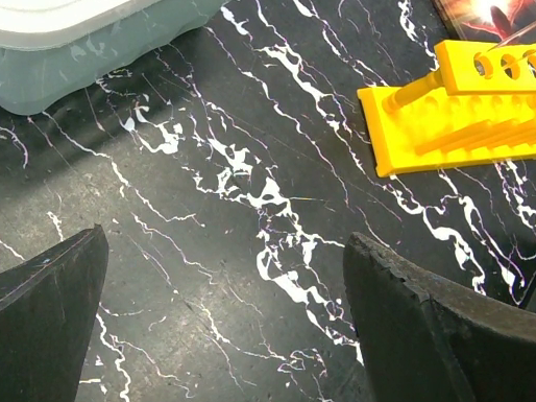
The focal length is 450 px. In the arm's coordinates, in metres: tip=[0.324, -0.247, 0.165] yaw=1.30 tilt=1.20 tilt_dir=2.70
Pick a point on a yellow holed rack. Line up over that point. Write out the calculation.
Yellow holed rack: pixel (524, 74)
Spot straight below the gripper: (126, 279)
Error right in the picture ≈ 0.274 m
Error up in the picture ≈ 0.159 m
Picture right, in the arm's axes = (cos(yaw), sin(yaw)) = (cos(1.30), sin(1.30)) = (0.267, 0.964)
Picture up, in the arm's axes = (-sin(yaw), cos(yaw)) = (-0.964, 0.267)
Move = error right * picture right + error up * picture up = 0.274 * (0.267, 0.964) + 0.159 * (-0.964, 0.267) = (-0.080, 0.307) m
Target = tip + move = (0.324, -0.247) + (-0.080, 0.307) = (0.244, 0.060) m
Length of the move = sqrt((-0.080)^2 + 0.307^2) = 0.317 m
Lined up before the move (within 0.02 m)? 0.317 >= 0.02, so no
